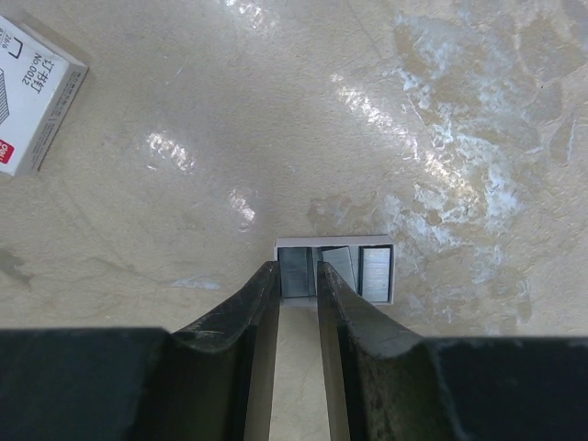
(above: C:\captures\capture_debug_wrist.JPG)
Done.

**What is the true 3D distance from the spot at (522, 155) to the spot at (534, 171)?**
Best guess: 1.1cm.

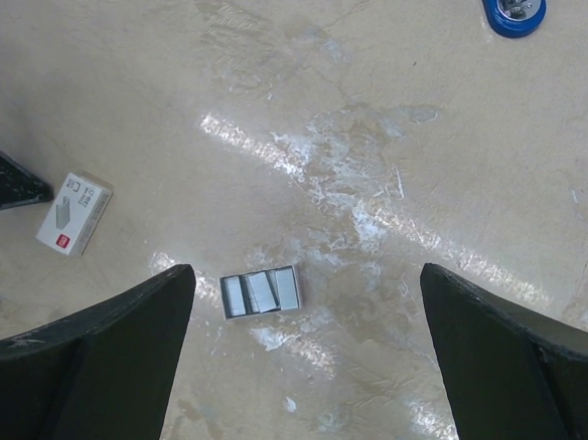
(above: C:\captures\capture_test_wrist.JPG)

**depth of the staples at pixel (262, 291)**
Its depth is about 26.6cm.

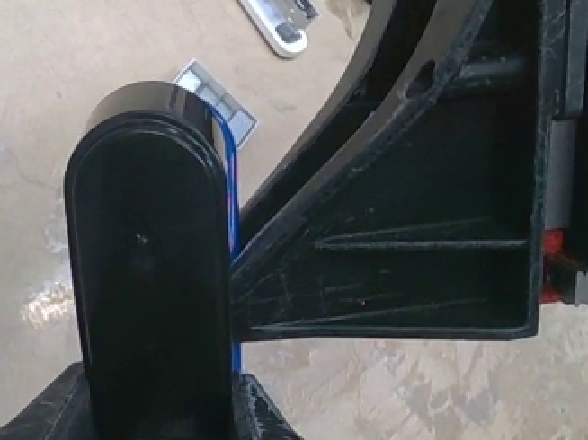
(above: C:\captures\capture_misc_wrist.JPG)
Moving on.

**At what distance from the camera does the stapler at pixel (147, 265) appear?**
It's 11.5cm away.

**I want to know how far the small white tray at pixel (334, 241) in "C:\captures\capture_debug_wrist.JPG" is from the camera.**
I'd say 16.3cm.

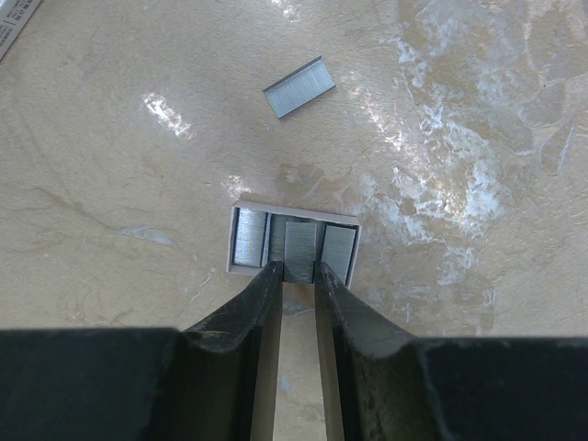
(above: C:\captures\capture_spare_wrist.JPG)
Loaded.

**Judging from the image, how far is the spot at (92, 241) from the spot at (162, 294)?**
Somewhere around 4.1cm.

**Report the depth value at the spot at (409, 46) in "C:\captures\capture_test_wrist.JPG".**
The camera is 28.0cm from the spot at (409, 46) in "C:\captures\capture_test_wrist.JPG".

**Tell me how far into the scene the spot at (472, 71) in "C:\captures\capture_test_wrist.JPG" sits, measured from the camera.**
Looks like 27.1cm.

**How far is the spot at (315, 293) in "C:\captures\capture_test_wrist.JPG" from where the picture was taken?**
27.3cm from the camera.

